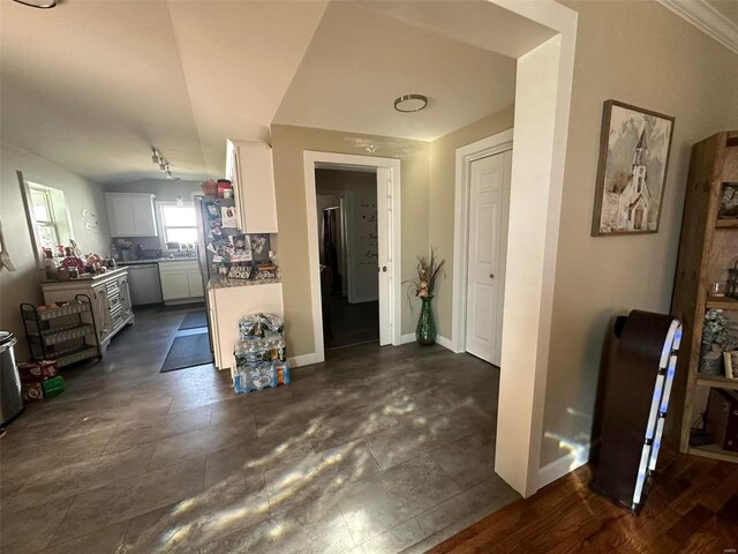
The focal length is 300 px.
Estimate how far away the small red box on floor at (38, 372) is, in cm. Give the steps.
Endpoints: (19, 373), (58, 369)
True size: about 34.4 cm
Apparent size = sqrt((58 - 19)^2 + (373 - 369)^2) = 39 px
Distance from the camera = focal length * true size / apparent size = 300 * 34.4 / 39 = 264.6 cm
